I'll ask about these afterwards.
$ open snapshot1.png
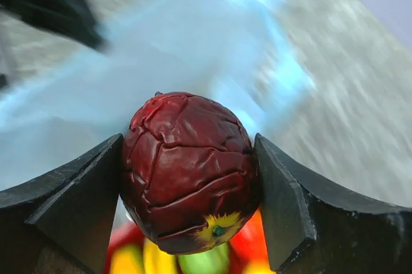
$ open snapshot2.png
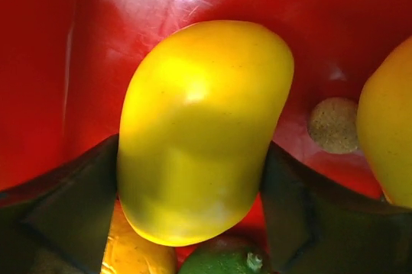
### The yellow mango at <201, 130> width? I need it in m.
0.059

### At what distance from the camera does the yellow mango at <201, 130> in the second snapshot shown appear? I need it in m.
0.103

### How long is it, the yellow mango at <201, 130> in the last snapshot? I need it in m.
0.093

